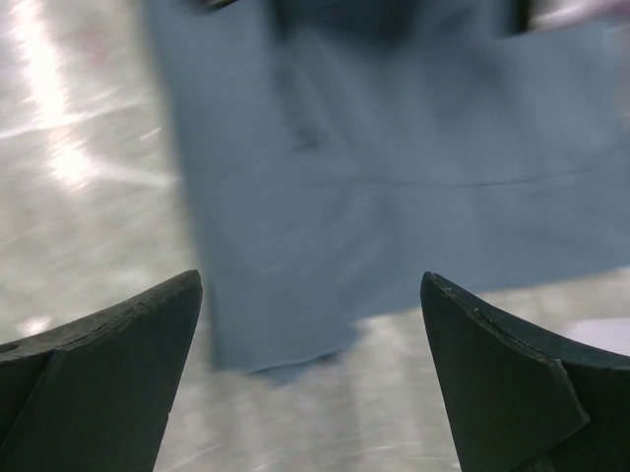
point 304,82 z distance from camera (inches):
8.5
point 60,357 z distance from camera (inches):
2.9
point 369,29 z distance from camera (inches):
8.8
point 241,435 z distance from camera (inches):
8.3
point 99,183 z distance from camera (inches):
7.4
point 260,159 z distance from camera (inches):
8.3
